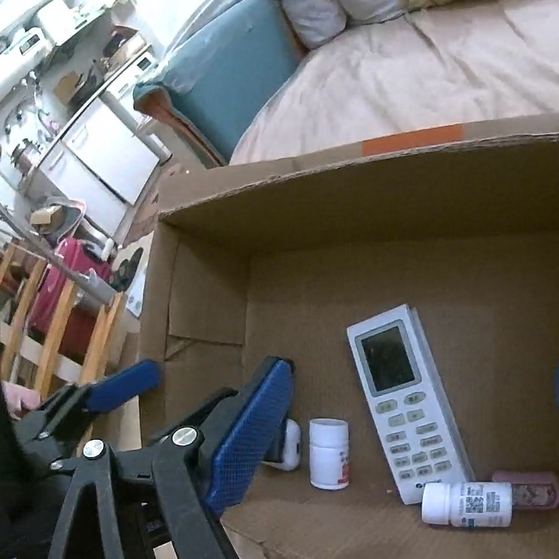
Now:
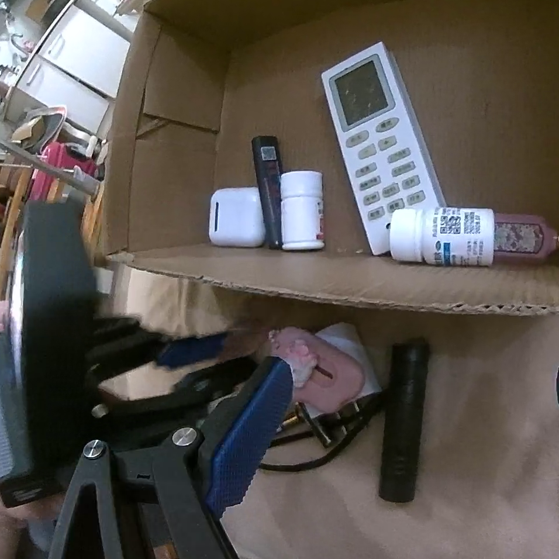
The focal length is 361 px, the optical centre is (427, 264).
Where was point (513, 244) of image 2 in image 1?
[528, 500]
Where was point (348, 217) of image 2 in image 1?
[377, 463]
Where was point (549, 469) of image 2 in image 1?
out of view
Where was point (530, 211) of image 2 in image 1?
[545, 467]
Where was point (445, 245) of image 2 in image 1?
[470, 520]
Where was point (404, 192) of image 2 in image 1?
[432, 460]
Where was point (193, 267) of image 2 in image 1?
[243, 514]
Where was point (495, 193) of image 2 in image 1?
[514, 455]
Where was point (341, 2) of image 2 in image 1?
[361, 237]
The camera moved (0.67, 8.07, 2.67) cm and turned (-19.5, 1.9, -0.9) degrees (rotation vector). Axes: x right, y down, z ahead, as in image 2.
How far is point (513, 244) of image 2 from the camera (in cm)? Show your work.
In image 1: (528, 500)
Lens distortion: too large to triangulate
Estimated depth ~ 17.5 cm
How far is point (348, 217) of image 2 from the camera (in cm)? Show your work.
In image 1: (377, 463)
Lens distortion: too large to triangulate
Estimated depth ~ 20.9 cm
